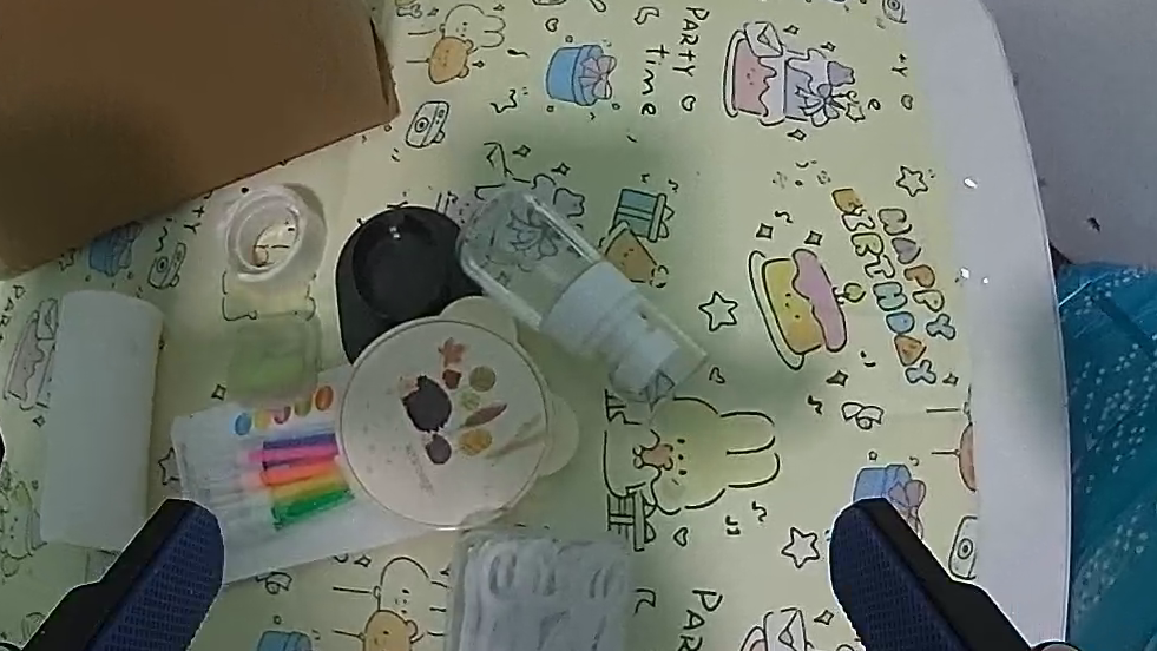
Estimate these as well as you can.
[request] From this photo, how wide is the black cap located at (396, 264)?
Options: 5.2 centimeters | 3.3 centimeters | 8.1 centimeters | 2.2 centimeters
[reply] 5.2 centimeters
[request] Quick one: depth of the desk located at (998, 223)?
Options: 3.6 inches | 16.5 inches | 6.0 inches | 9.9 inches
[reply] 9.9 inches
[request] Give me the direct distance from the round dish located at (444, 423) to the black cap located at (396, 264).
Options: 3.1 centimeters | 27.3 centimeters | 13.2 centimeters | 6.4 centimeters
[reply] 6.4 centimeters
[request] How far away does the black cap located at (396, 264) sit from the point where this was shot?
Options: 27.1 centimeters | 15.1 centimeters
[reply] 27.1 centimeters
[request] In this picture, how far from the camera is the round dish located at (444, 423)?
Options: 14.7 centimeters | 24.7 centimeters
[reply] 24.7 centimeters
